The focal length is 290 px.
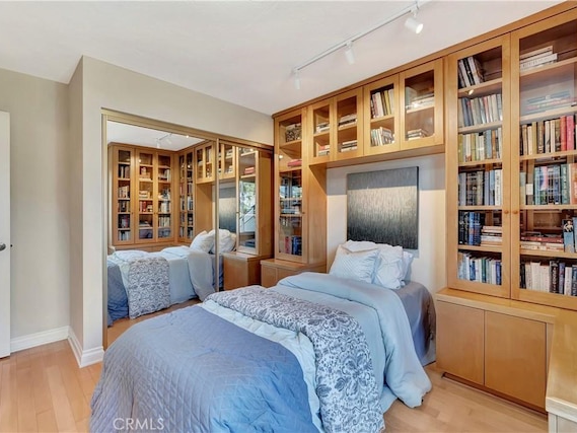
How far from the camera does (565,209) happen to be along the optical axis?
179 cm

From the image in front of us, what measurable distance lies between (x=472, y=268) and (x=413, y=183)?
3.13 ft

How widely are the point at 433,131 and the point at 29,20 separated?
3007mm

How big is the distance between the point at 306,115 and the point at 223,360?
9.02ft

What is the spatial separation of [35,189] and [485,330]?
4.00 metres

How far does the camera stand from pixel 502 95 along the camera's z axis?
200cm

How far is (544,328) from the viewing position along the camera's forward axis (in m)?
1.69

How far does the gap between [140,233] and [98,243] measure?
0.49 meters

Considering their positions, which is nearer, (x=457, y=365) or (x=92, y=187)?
(x=457, y=365)

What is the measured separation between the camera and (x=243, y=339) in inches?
60.1

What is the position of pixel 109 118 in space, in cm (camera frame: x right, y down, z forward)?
(-156, -86, 261)

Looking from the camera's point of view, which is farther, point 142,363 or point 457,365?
point 457,365

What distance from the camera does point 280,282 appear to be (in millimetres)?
2641

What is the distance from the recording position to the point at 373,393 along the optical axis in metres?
1.63

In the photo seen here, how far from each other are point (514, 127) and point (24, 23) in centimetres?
343

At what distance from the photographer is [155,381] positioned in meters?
1.34

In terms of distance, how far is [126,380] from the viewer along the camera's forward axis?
151 cm

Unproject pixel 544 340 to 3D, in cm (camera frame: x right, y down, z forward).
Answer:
(155, 75, 169)

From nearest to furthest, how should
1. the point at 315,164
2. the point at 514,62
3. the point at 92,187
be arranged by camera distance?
the point at 514,62 < the point at 92,187 < the point at 315,164

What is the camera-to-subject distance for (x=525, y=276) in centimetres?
193

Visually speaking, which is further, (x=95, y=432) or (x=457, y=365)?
(x=457, y=365)

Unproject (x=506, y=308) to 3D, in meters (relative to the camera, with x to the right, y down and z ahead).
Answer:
(1.43, 0.60, 1.83)

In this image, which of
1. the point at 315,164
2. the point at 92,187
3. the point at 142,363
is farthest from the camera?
the point at 315,164
